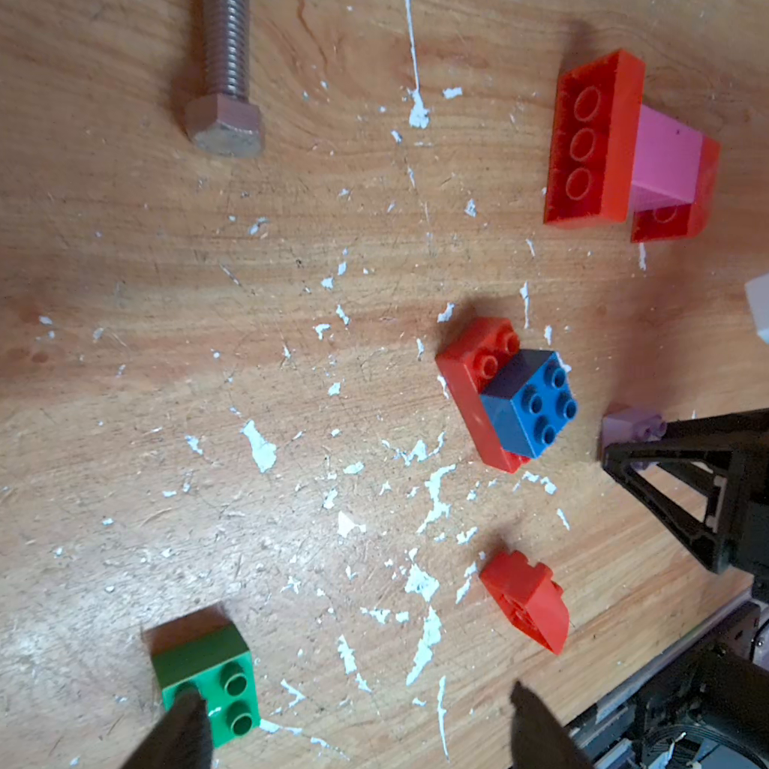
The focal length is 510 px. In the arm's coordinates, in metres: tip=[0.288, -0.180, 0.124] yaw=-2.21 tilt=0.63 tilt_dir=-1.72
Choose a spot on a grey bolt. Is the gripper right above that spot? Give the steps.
Grey bolt: pixel (220, 117)
Where the gripper would land: (191, 530)
Error right in the image ~ 0.009 m
Error up in the image ~ 0.122 m
Image right, in the arm's axes = (cos(yaw), sin(yaw)) = (cos(-2.21), sin(-2.21)) = (-0.597, -0.803)
Image up, in the arm's axes = (-sin(yaw), cos(yaw)) = (0.803, -0.597)
Move = error right * image right + error up * image up = 0.009 * (-0.597, -0.803) + 0.122 * (0.803, -0.597) = (0.093, -0.080) m
New position = tip + move = (0.288, -0.180) + (0.093, -0.080) = (0.381, -0.260) m
Distance to move = sqrt(0.093**2 + (-0.080)**2) = 0.123 m
Lined up (within 0.02 m)? 0.123 >= 0.02, so no
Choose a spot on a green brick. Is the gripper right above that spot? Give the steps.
Green brick: pixel (211, 664)
Where the gripper would land: (191, 530)
Error right in the image ~ 0.000 m
Error up in the image ~ -0.041 m
Image right, in the arm's axes = (cos(yaw), sin(yaw)) = (cos(-2.21), sin(-2.21)) = (-0.597, -0.803)
Image up, in the arm's axes = (-sin(yaw), cos(yaw)) = (0.803, -0.597)
Move = error right * image right + error up * image up = 0.000 * (-0.597, -0.803) + (-0.041) * (0.803, -0.597) = (-0.033, 0.024) m
New position = tip + move = (0.288, -0.180) + (-0.033, 0.024) = (0.255, -0.156) m
Distance to move = sqrt((-0.033)**2 + 0.024**2) = 0.041 m
Lined up (within 0.02 m)? 0.041 >= 0.02, so no
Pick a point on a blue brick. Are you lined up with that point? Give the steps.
Blue brick: pixel (531, 404)
Where the gripper would land: (191, 530)
Error right in the image ~ 0.136 m
Error up in the image ~ 0.036 m
Image right, in the arm's axes = (cos(yaw), sin(yaw)) = (cos(-2.21), sin(-2.21)) = (-0.597, -0.803)
Image up, in the arm's axes = (-sin(yaw), cos(yaw)) = (0.803, -0.597)
Move = error right * image right + error up * image up = 0.136 * (-0.597, -0.803) + 0.036 * (0.803, -0.597) = (-0.052, -0.131) m
New position = tip + move = (0.288, -0.180) + (-0.052, -0.131) = (0.236, -0.311) m
Distance to move = sqrt((-0.052)**2 + (-0.131)**2) = 0.141 m
Lined up (within 0.02 m)? 0.141 >= 0.02, so no
